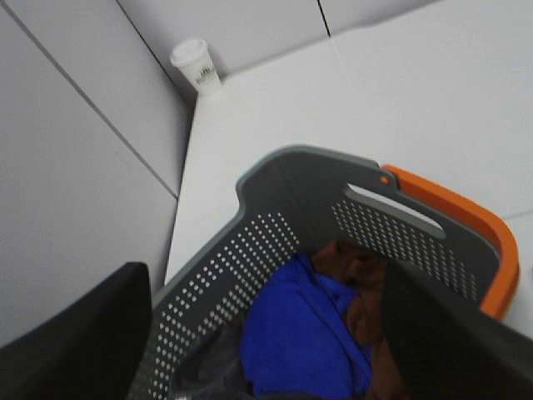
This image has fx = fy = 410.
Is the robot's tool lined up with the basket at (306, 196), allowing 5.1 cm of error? nope
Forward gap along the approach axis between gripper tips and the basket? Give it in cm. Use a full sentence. In the pointing direction, the distance still to close between the jaws and the basket is 33.8 cm.
